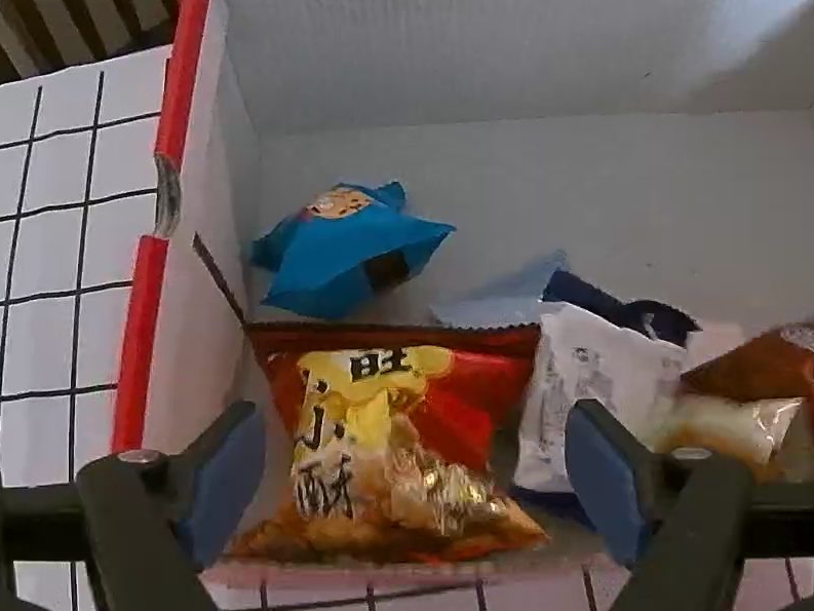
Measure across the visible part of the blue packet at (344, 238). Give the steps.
Actual size ≈ 3.9 cm
Edge pixels: (320, 197), (376, 293)
Size in pixels = √((376 - 320)² + (293 - 197)²) = 111 px
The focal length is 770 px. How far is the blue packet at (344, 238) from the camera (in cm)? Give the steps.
Distance = focal length · actual size / size in pixels = 770 · 3.9 / 111 = 27.1 cm
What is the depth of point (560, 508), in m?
0.240
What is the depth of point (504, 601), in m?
0.246
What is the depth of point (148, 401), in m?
0.186
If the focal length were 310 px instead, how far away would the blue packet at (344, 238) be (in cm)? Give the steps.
Distance = focal length · actual size / size in pixels = 310 · 3.9 / 111 = 10.9 cm
